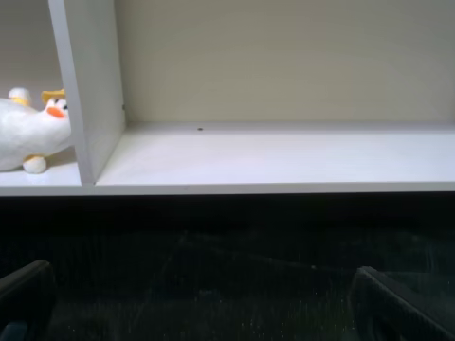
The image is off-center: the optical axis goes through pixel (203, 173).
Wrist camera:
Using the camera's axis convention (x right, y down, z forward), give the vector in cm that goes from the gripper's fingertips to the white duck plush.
-18.7, -7.0, 21.0
